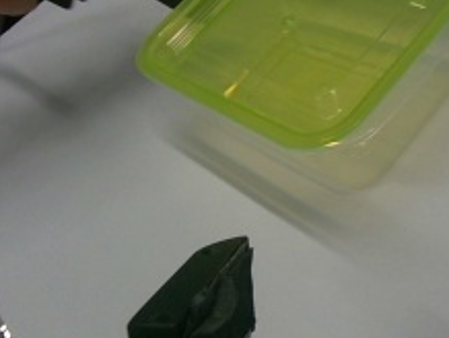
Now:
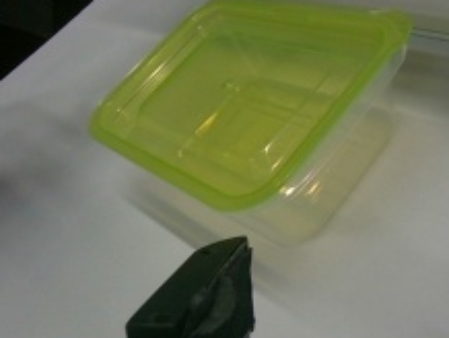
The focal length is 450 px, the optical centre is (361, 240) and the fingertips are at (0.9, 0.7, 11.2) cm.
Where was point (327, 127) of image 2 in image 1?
[394, 79]
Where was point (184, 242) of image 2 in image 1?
[229, 184]
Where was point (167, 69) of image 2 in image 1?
[217, 4]
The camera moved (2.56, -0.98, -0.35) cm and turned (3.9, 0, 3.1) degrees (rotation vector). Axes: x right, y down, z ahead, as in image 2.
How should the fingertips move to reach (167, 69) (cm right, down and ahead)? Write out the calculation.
Match in image 1: (217, 4)
Lens distortion: small
With the camera's turn undone = (217, 4) rotated by (-3.9, 0, -3.1) degrees = (210, 50)
Shift in x = 210 - 167 = 43 px
Pixels from centre = 210 - 361 = -151 px
Depth = (focal length · move right - pixels from centre · move ahead) / shift = (450 · 2.56 - (-151) · (-0.35)) / 43 = (1152 - 52.85) / 43 = 1099.15 / 43 = 25.6 cm
Right of the camera ≈ -11.1 cm
Down from the camera ≈ -9.9 cm
From the fingertips = (right, down, depth) - fingertips = (-11.1, -9.9, 25.6) - (0.9, 0.7, 11.2) = (-12.0, -10.6, 14.4) cm
Between the fingers? no
